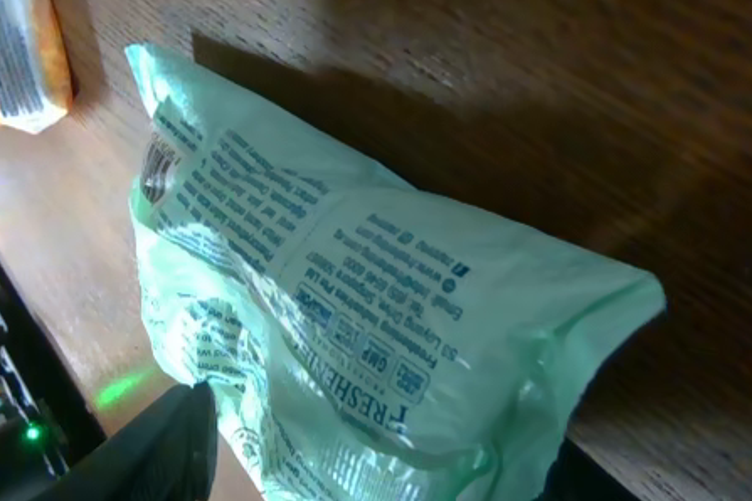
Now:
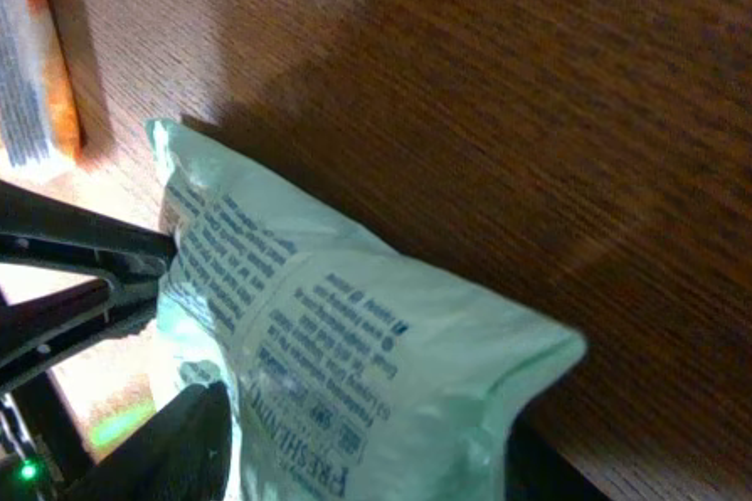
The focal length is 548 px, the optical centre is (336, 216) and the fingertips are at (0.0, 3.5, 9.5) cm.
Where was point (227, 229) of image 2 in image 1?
[239, 168]
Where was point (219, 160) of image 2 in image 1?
[216, 91]
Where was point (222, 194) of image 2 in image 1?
[225, 129]
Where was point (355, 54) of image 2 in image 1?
out of view
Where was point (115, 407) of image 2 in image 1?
[116, 365]
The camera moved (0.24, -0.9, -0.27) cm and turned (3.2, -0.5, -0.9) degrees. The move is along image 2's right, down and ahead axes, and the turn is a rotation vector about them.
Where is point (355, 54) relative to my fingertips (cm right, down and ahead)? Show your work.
Same point in image 1: out of view, so can't triangulate
Depth ≈ 9.5 cm
Right of the camera = (x − centre x) × depth ÷ focal length = (355 − 336) × 9.5 ÷ 548 = 0.3 cm
Down from the camera = (y − centre y) × depth ÷ focal length = (54 − 216) × 9.5 ÷ 548 = -2.8 cm
From the fingertips = (right, down, depth) − fingertips = (0.3, -2.8, 9.5) − (0.0, 3.5, 9.5) = (0.3, -6.3, 0.0) cm
Between the fingers? no
